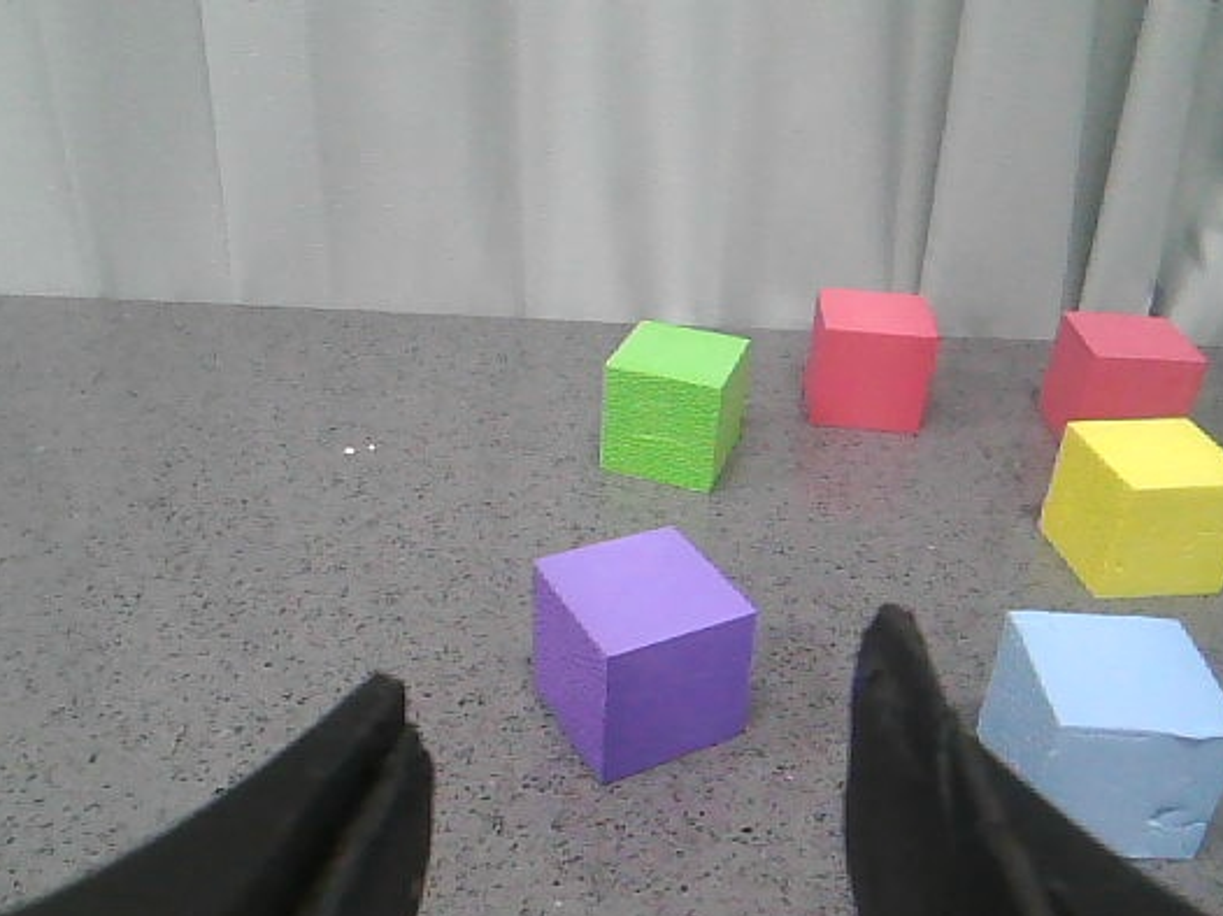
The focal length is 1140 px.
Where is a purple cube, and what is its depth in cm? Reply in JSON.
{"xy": [640, 649], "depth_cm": 37.7}
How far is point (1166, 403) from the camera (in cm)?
61.5
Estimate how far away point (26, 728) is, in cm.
41.0
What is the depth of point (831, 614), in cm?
49.5
